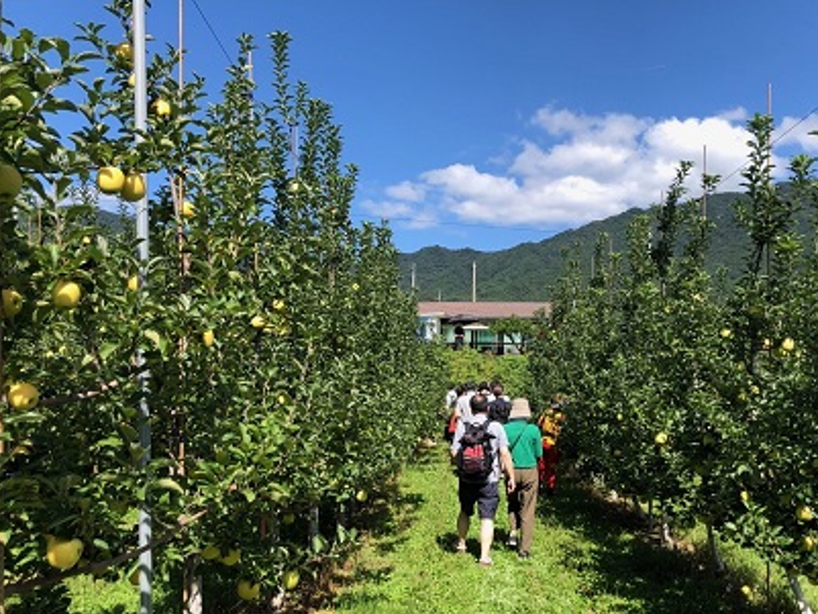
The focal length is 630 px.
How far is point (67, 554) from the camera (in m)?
1.982
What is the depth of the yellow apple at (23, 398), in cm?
193.7
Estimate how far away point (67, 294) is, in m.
1.917
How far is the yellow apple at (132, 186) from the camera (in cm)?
229.9
